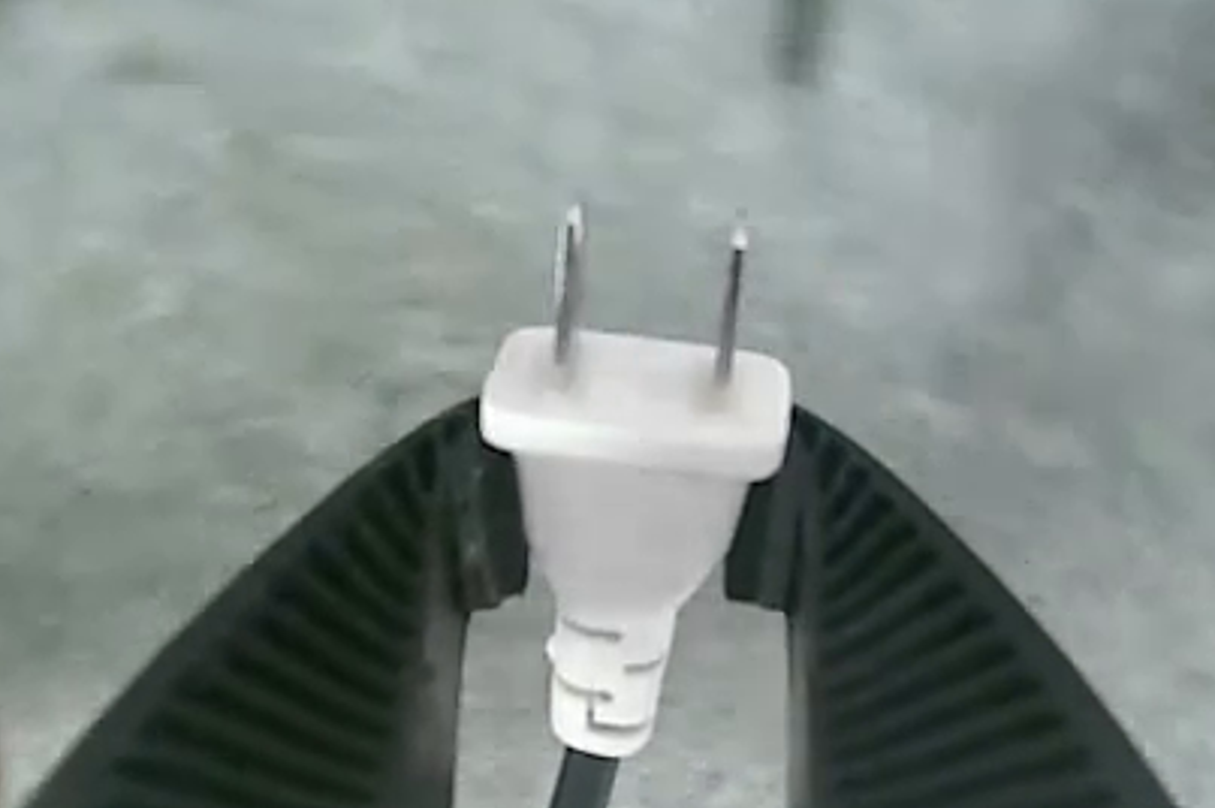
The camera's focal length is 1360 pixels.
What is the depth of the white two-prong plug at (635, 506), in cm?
12.0
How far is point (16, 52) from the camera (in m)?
0.206
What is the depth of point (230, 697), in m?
0.089
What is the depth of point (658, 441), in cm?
11.3
